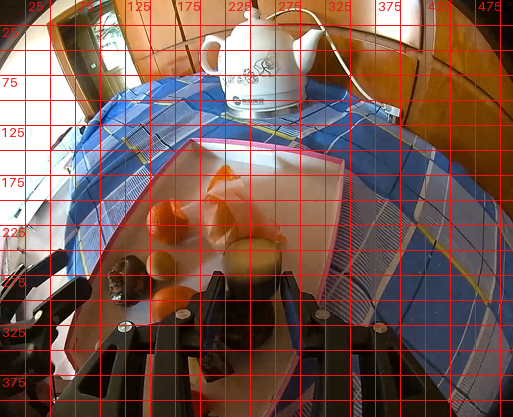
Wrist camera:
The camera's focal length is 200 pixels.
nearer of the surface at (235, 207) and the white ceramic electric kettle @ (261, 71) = surface at (235, 207)
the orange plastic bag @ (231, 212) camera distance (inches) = 5.0
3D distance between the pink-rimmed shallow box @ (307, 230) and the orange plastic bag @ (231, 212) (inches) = 2.9
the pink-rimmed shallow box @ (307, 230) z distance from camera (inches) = 6.5
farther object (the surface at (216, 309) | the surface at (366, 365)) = surface at (216, 309)
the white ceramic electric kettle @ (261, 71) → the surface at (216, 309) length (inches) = 11.5
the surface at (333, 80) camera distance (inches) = 12.3
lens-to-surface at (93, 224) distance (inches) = 8.6
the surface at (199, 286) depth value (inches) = 6.0
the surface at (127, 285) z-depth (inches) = 5.2
